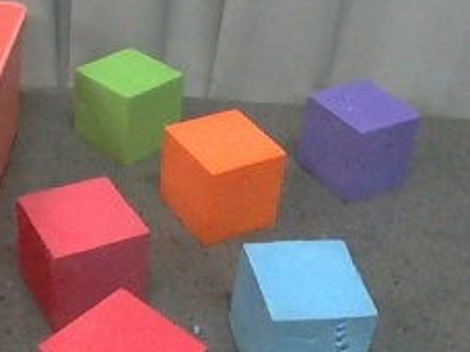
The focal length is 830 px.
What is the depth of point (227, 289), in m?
0.522
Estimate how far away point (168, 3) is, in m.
0.699
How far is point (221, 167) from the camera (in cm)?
53.1
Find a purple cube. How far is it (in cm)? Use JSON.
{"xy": [359, 130], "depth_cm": 57.9}
